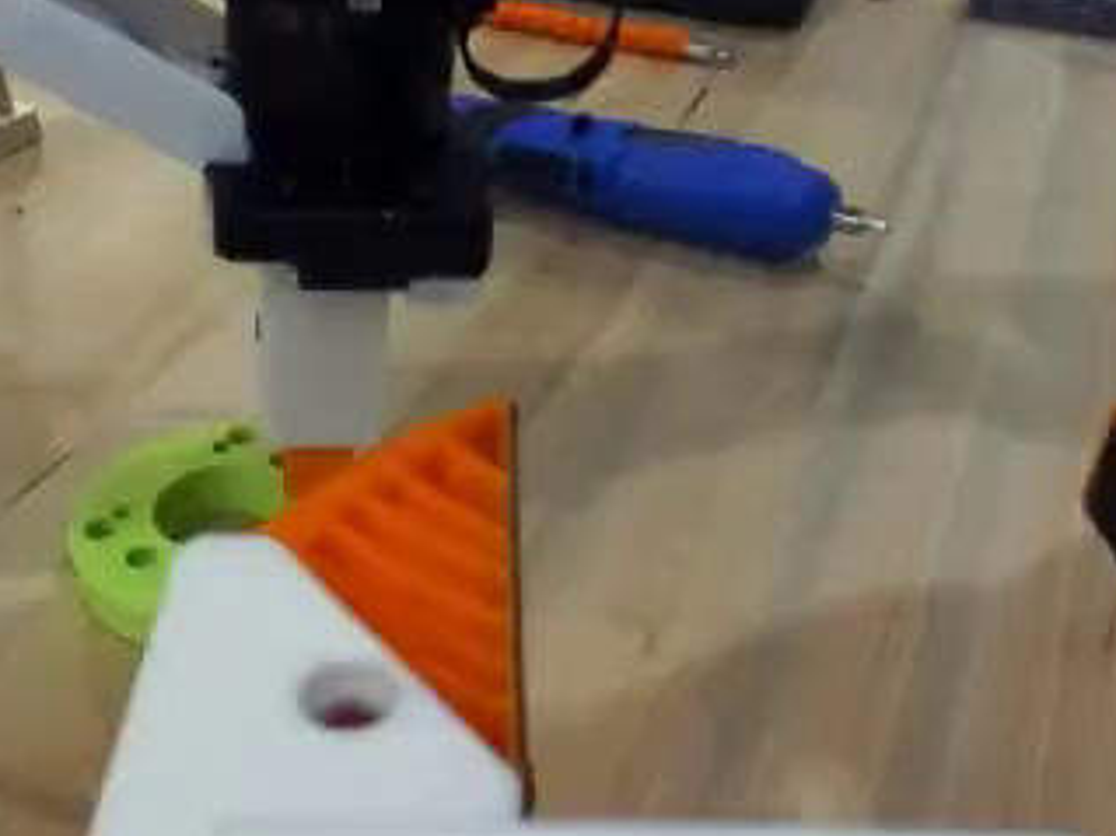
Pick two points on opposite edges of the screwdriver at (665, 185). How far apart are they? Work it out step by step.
Real span ~ 4.5 cm
Endpoints: (655, 236), (676, 133)
Span in pixels = sqrt((676 - 655)**2 + (236 - 133)**2) = 105 px
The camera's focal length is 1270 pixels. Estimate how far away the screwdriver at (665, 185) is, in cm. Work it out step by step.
Depth = focal length * real span / span in pixels = 1270 * 4.5 / 105 = 54.4 cm
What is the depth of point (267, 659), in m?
0.138
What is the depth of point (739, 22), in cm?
78.1
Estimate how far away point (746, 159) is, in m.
0.539
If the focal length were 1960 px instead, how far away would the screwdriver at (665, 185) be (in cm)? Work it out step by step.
Depth = focal length * real span / span in pixels = 1960 * 4.5 / 105 = 84.0 cm
